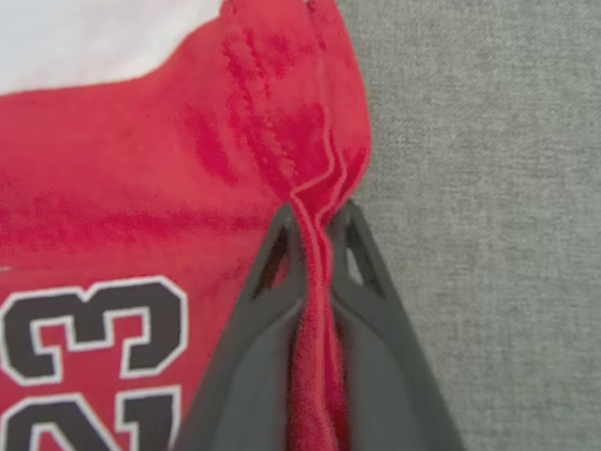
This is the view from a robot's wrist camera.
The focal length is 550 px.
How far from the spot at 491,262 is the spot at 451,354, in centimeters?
about 2.2cm
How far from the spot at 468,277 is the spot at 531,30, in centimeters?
about 7.0cm
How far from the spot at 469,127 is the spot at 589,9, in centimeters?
about 5.4cm
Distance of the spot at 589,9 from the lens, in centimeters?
about 14.4cm
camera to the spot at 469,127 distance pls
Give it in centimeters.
about 13.0cm
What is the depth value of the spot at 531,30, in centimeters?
about 14.0cm
